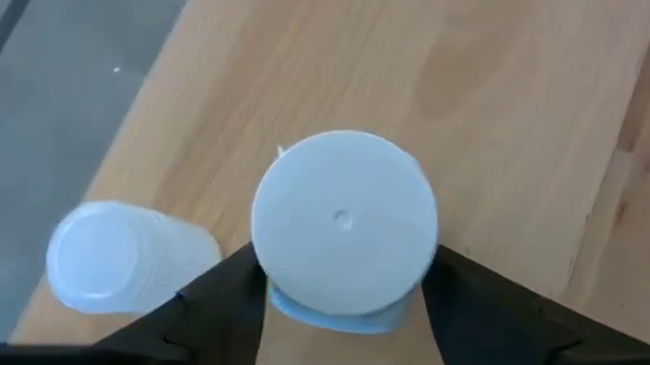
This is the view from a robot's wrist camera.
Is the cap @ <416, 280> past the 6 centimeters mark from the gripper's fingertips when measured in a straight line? no
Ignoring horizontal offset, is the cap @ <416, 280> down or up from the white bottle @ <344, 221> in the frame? down
